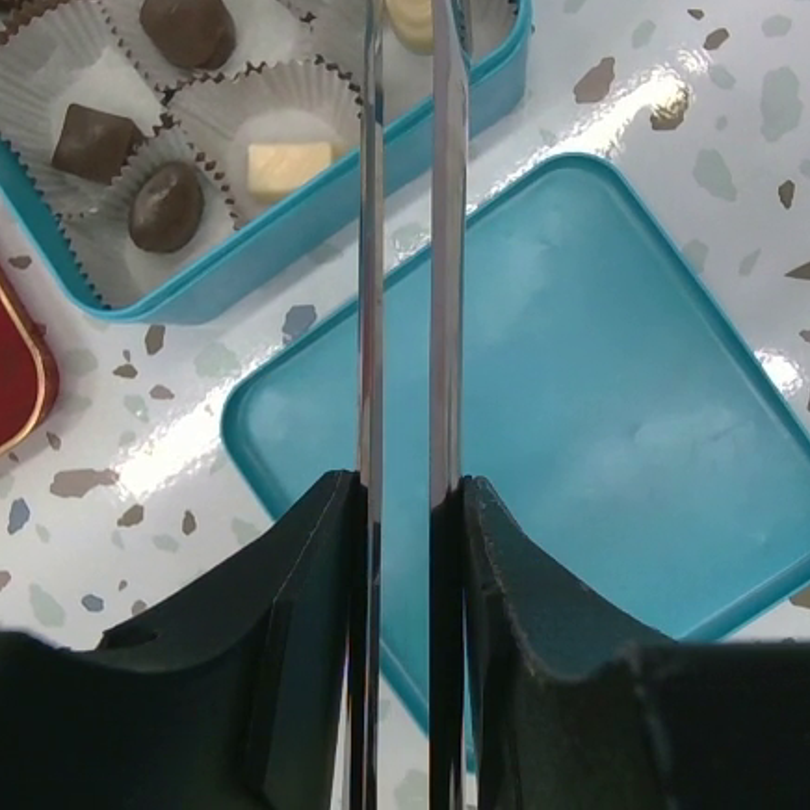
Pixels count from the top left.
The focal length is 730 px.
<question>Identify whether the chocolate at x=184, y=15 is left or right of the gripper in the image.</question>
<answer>Left, no doubt.</answer>
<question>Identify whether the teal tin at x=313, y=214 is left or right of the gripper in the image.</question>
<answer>Left, no doubt.</answer>
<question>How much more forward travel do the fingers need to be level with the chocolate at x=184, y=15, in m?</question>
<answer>The chocolate at x=184, y=15: 0.201 m.</answer>
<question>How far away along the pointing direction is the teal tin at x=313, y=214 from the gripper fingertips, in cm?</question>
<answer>12.8 cm ahead.</answer>
